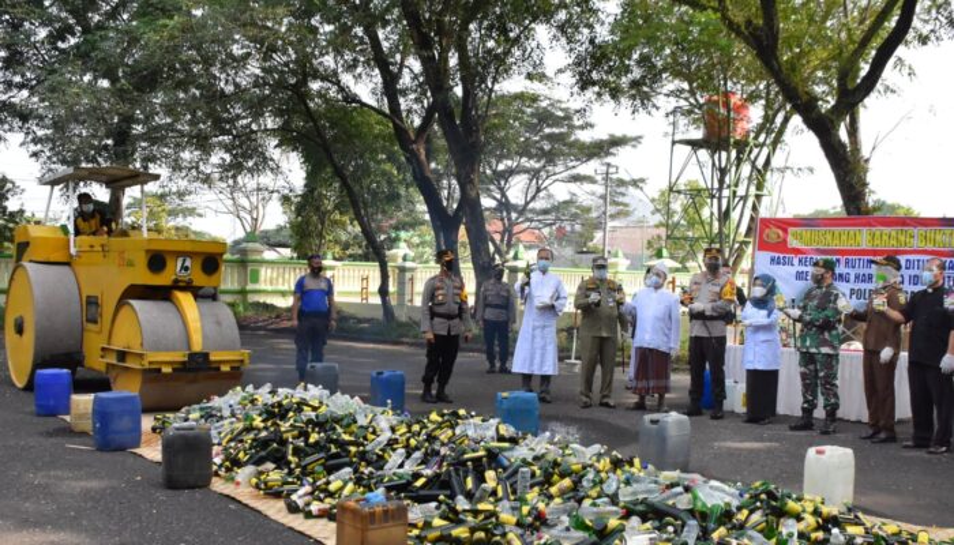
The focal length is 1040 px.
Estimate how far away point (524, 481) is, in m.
6.391
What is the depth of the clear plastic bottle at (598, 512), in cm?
584.4
